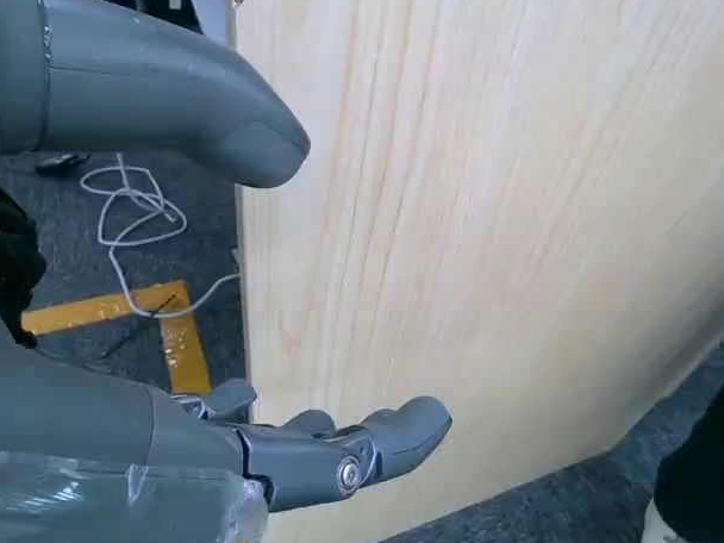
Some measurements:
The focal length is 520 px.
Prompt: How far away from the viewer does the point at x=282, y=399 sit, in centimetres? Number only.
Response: 36

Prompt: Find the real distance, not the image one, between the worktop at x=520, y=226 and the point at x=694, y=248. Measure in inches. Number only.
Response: 8

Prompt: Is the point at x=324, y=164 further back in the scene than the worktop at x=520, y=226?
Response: no

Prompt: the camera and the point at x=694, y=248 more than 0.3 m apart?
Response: yes

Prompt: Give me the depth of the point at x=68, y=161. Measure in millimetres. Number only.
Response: 1145

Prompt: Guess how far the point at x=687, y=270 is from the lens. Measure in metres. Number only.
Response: 0.48

